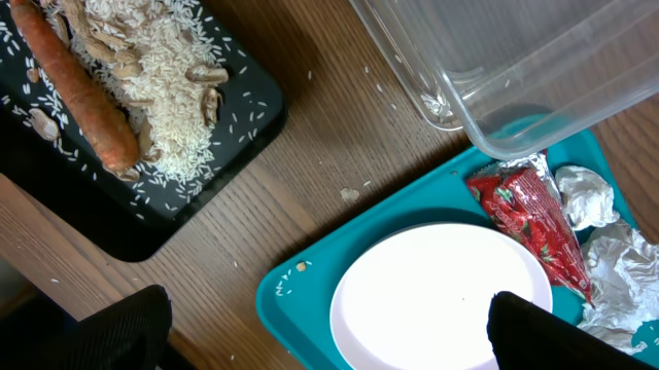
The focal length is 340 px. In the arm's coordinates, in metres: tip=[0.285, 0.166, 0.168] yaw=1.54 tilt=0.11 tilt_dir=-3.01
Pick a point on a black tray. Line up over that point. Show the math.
Black tray: at (88, 200)
Where the gripper would land: (334, 152)
Gap right in the image ≈ -0.198 m
Gap up in the image ≈ -0.039 m
Image right, in the arm's axes = (cos(yaw), sin(yaw)) = (cos(1.54), sin(1.54)) = (0.031, 1.000)
Image up, in the arm's axes = (-sin(yaw), cos(yaw)) = (-1.000, 0.031)
Move = gap right * image right + gap up * image up = -0.198 * (0.031, 1.000) + (-0.039) * (-1.000, 0.031) = (0.033, -0.199) m
Target = tip + move = (0.285, 0.166) + (0.033, -0.199) = (0.318, -0.033) m
Length of the move = sqrt(0.033^2 + (-0.199)^2) = 0.202 m
Lined up to begin with (within 0.02 m)? 0.202 >= 0.02, so no
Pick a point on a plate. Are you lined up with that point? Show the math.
Plate: at (417, 288)
Where the gripper would land: (334, 152)
Gap right in the image ≈ 0.075 m
Gap up in the image ≈ -0.121 m
Image right, in the arm's axes = (cos(yaw), sin(yaw)) = (cos(1.54), sin(1.54)) = (0.031, 1.000)
Image up, in the arm's axes = (-sin(yaw), cos(yaw)) = (-1.000, 0.031)
Move = gap right * image right + gap up * image up = 0.075 * (0.031, 1.000) + (-0.121) * (-1.000, 0.031) = (0.123, 0.071) m
Target = tip + move = (0.285, 0.166) + (0.123, 0.071) = (0.408, 0.237) m
Length of the move = sqrt(0.123^2 + 0.071^2) = 0.142 m
Lined up (within 0.02 m)? 0.142 >= 0.02, so no
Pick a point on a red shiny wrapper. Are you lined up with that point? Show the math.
Red shiny wrapper: at (516, 195)
Where the gripper would land: (334, 152)
Gap right in the image ≈ 0.130 m
Gap up in the image ≈ -0.022 m
Image right, in the arm's axes = (cos(yaw), sin(yaw)) = (cos(1.54), sin(1.54)) = (0.031, 1.000)
Image up, in the arm's axes = (-sin(yaw), cos(yaw)) = (-1.000, 0.031)
Move = gap right * image right + gap up * image up = 0.130 * (0.031, 1.000) + (-0.022) * (-1.000, 0.031) = (0.026, 0.129) m
Target = tip + move = (0.285, 0.166) + (0.026, 0.129) = (0.311, 0.295) m
Length of the move = sqrt(0.026^2 + 0.129^2) = 0.132 m
Lined up (within 0.02 m)? 0.132 >= 0.02, so no
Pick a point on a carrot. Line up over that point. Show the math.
Carrot: at (99, 118)
Where the gripper would land: (334, 152)
Gap right in the image ≈ -0.159 m
Gap up in the image ≈ 0.029 m
Image right, in the arm's axes = (cos(yaw), sin(yaw)) = (cos(1.54), sin(1.54)) = (0.031, 1.000)
Image up, in the arm's axes = (-sin(yaw), cos(yaw)) = (-1.000, 0.031)
Move = gap right * image right + gap up * image up = -0.159 * (0.031, 1.000) + 0.029 * (-1.000, 0.031) = (-0.034, -0.158) m
Target = tip + move = (0.285, 0.166) + (-0.034, -0.158) = (0.251, 0.008) m
Length of the move = sqrt((-0.034)^2 + (-0.158)^2) = 0.162 m
Lined up to begin with (within 0.02 m)? 0.162 >= 0.02, so no
